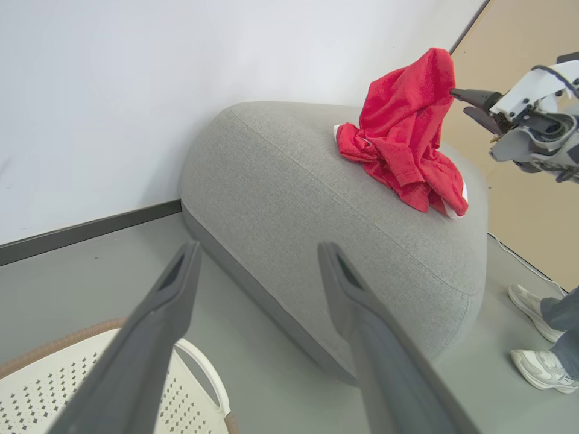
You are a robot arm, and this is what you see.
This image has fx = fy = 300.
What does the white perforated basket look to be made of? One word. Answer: Plastic
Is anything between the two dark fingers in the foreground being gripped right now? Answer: No, the foreground gripper's fingers are open and not holding anything.
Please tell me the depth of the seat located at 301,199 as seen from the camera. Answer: 0.456 m
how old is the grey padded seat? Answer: Can't tell from the photo.
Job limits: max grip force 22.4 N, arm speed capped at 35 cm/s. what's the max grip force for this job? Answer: The max grip force is 22.4 N.
